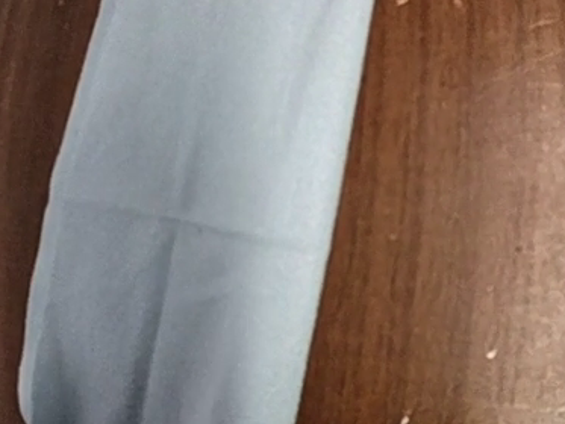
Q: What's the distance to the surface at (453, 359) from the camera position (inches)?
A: 3.7 inches
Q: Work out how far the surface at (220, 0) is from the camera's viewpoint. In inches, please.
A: 4.5 inches
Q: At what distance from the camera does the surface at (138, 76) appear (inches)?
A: 4.5 inches
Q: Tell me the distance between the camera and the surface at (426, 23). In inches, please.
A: 4.0 inches
